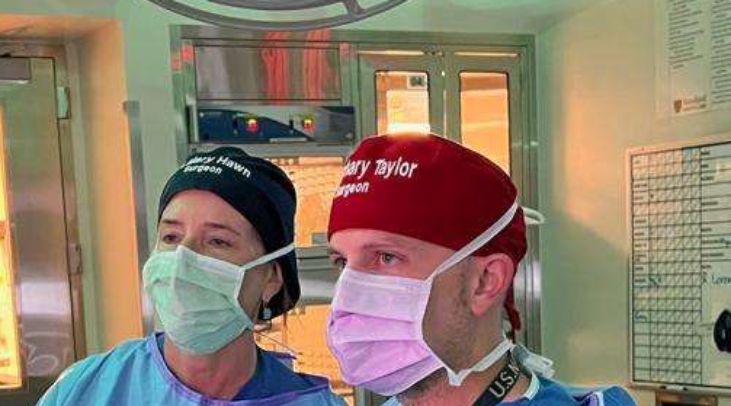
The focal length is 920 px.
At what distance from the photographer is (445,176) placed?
1285 millimetres

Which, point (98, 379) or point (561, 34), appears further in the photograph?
point (561, 34)

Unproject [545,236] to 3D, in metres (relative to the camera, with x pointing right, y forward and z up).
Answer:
(0.74, 3.84, -0.14)

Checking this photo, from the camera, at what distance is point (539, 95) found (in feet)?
12.6

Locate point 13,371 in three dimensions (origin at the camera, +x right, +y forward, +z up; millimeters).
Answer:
(-1309, 3318, -628)

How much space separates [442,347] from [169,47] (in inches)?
83.0

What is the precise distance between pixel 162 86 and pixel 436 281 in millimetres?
2032

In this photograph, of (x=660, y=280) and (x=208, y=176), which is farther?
(x=660, y=280)

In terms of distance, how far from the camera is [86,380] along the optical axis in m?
1.61

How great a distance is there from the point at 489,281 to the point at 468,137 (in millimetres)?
2532

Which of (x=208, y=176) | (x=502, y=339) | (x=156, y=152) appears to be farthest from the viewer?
(x=156, y=152)

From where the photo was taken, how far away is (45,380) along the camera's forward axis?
3350 mm

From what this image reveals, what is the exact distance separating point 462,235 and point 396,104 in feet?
7.73

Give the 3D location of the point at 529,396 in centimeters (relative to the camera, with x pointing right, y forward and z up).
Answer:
(22, 126, -26)

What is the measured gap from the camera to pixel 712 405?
3.16 m

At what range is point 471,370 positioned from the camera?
4.26ft

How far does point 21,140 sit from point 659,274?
235 centimetres

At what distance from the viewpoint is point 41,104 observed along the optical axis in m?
3.33

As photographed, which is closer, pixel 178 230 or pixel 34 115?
pixel 178 230

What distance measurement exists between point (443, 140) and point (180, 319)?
1.85ft

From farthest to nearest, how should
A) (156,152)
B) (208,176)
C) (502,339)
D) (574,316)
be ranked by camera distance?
1. (574,316)
2. (156,152)
3. (208,176)
4. (502,339)

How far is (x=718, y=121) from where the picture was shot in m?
3.12

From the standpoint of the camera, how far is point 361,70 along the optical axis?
349 cm
